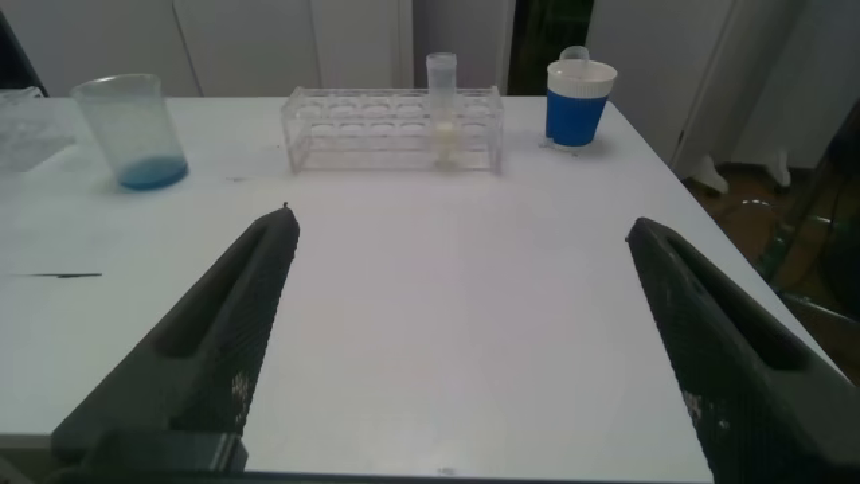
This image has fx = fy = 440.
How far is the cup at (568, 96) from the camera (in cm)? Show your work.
Actual size ≈ 6.8 cm
Endpoints: (547, 88), (602, 109)
Size in the image = √((602 - 547)² + (109 - 88)²) = 59 px
Distance = focal length × actual size / size in the image = 440 × 6.8 / 59 = 50.7 cm
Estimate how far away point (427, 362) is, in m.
0.30
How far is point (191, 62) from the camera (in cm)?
135.4
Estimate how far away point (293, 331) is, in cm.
32.0
